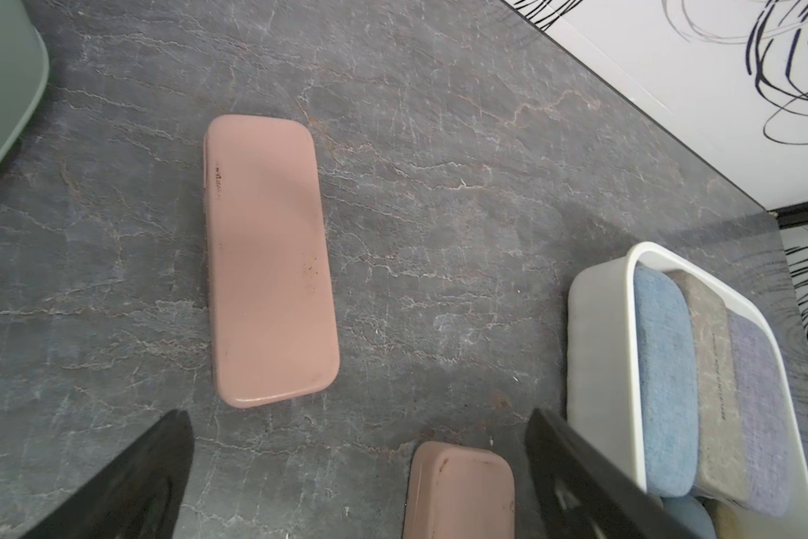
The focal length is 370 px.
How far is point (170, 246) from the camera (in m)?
0.224
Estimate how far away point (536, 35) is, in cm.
47.6
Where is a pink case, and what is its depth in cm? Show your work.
Position in the image: (272, 313)
Endpoints: (260, 116), (278, 400)
Size in pixels = sqrt((278 - 260)^2 + (400 - 116)^2) = 285 px
True size: about 16.1 cm
Depth = focal length * true size / size in pixels = 370 * 16.1 / 285 = 20.9 cm
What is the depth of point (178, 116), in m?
0.247
